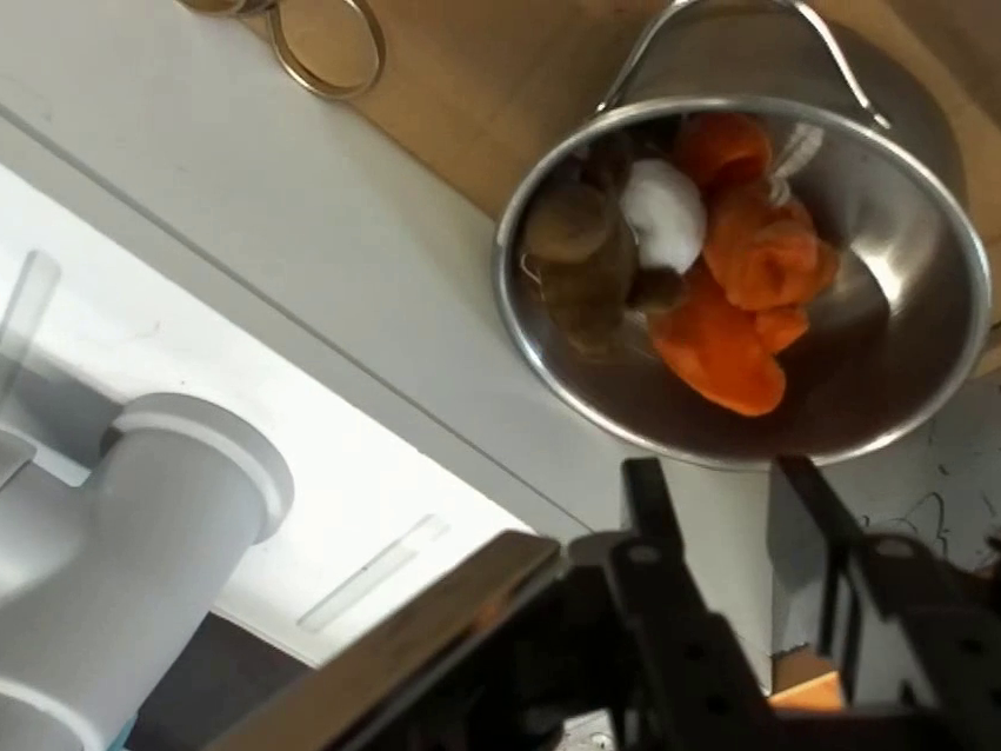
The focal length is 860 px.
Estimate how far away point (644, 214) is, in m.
0.213
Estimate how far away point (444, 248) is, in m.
0.241
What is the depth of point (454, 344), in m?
0.227
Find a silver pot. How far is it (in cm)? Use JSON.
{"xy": [731, 54], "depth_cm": 18.8}
